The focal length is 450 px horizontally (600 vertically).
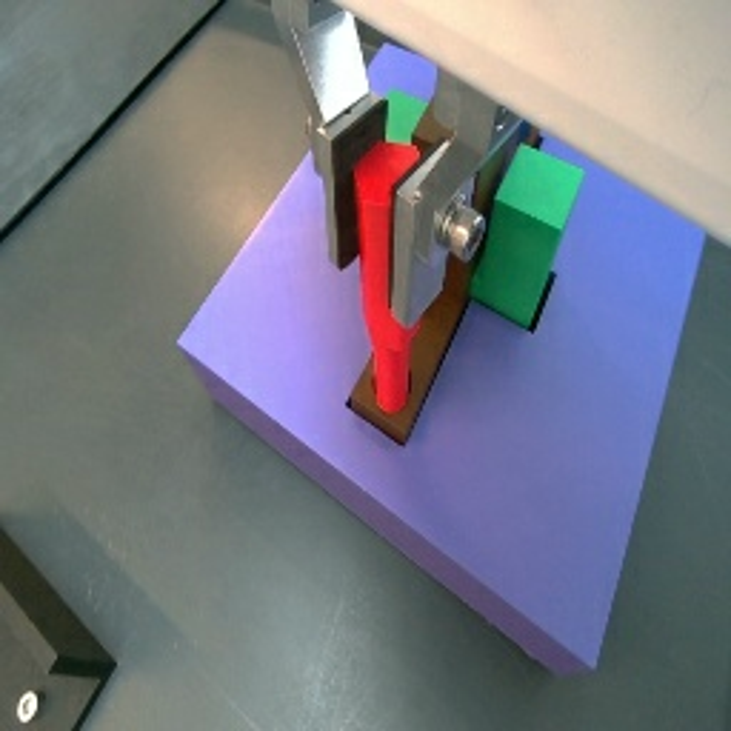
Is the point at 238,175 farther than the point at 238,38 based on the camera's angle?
No

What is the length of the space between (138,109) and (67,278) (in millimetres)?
148

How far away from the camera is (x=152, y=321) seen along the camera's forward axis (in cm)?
31.9

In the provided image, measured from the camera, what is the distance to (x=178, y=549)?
25.6 cm

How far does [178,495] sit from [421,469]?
152 mm

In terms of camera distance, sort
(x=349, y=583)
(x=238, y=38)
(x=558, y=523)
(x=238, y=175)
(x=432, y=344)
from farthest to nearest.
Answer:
(x=238, y=38)
(x=238, y=175)
(x=349, y=583)
(x=432, y=344)
(x=558, y=523)

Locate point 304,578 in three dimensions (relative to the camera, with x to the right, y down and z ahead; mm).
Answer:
(-29, 88, 245)

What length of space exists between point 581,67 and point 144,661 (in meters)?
0.271

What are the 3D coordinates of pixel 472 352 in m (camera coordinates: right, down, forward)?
(0.059, -0.005, 0.228)

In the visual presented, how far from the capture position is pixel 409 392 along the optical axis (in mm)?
211

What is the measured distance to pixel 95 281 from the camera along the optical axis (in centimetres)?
33.7

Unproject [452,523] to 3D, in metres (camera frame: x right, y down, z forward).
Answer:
(0.042, 0.053, 0.196)

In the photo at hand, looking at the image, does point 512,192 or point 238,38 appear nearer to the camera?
point 512,192

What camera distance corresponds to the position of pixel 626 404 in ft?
0.692

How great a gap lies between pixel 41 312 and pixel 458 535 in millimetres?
323

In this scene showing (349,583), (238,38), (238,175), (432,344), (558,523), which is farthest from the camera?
(238,38)

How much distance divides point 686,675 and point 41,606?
1.048ft

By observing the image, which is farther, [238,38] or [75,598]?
[238,38]

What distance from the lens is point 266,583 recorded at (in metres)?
0.245

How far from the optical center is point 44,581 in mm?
251

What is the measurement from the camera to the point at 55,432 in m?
0.291

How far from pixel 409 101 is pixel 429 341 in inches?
3.54

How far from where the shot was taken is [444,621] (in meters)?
0.231
